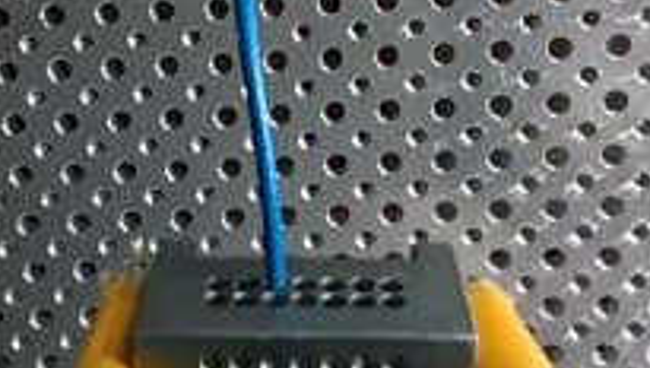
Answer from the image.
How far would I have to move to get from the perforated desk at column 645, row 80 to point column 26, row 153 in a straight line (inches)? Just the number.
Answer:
9.0
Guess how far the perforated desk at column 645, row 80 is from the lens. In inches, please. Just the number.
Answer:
13.5
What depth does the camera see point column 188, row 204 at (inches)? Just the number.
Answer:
14.2
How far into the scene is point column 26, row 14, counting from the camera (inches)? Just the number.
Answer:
13.4
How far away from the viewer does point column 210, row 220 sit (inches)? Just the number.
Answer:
14.3
